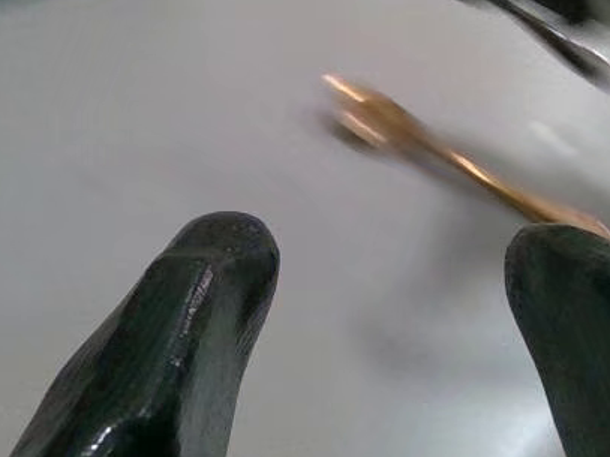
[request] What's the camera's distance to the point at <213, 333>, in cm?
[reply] 7.2
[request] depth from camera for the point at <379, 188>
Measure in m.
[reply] 0.316
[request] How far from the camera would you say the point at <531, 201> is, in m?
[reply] 0.285
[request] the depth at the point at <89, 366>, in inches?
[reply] 2.5
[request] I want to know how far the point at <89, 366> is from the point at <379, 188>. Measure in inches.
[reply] 10.3
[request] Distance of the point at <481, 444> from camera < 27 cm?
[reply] yes
